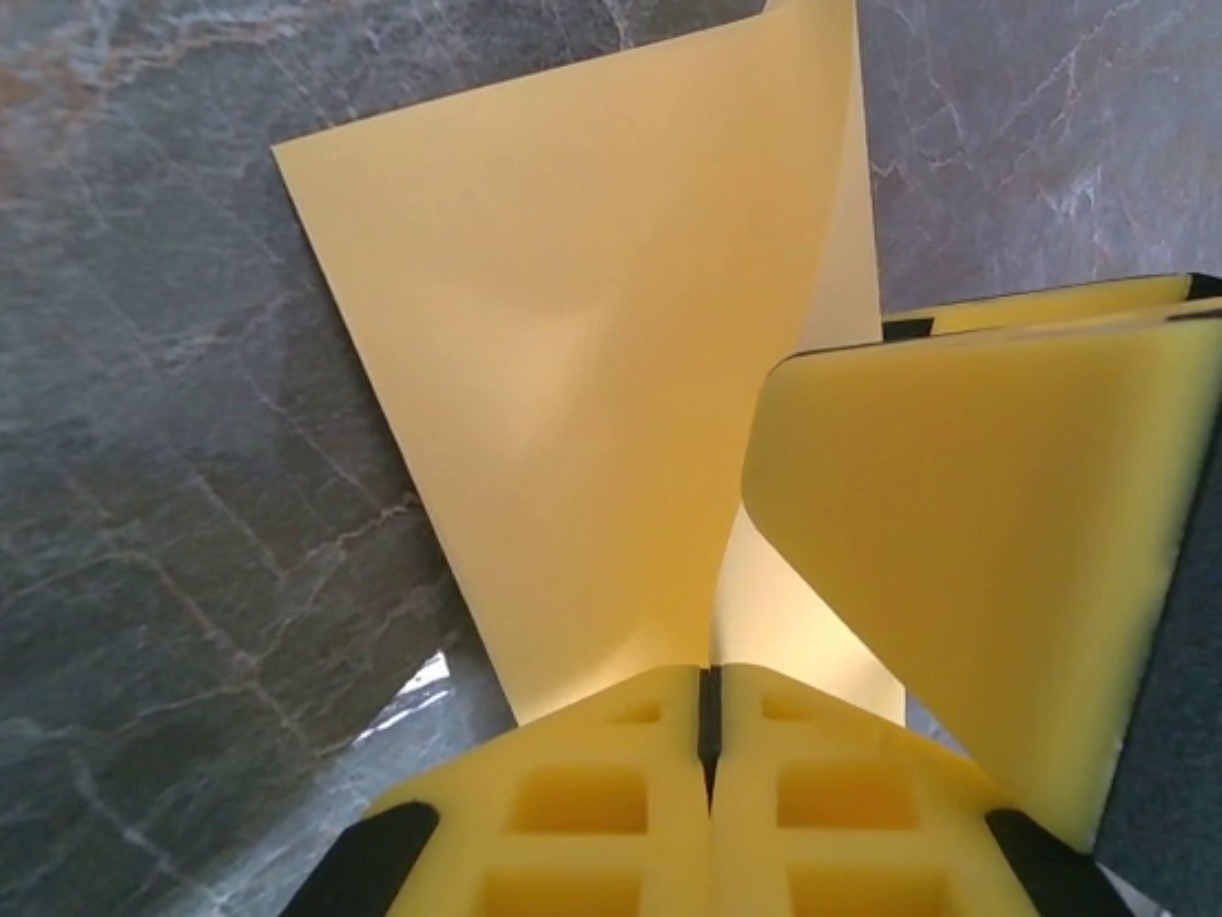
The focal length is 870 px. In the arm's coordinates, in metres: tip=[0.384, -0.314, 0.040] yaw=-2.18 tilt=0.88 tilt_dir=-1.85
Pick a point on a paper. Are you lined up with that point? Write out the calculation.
Paper: pixel (572, 258)
Spot straight below the gripper: (571, 643)
Gap right in the image ≈ 0.003 m
Gap up in the image ≈ 0.048 m
Image right, in the arm's axes = (cos(yaw), sin(yaw)) = (cos(-2.18), sin(-2.18)) = (-0.572, -0.820)
Image up, in the arm's axes = (-sin(yaw), cos(yaw)) = (0.820, -0.572)
Move = gap right × image right + gap up × image up = 0.003 × (-0.572, -0.820) + 0.048 × (0.820, -0.572) = (0.038, -0.030) m
New position = tip + move = (0.384, -0.314) + (0.038, -0.030) = (0.422, -0.344) m
Distance to move = √(0.038² + (-0.030)²) = 0.048 m
Lined up (within 0.02 m)? 0.048 ≥ 0.02, so no
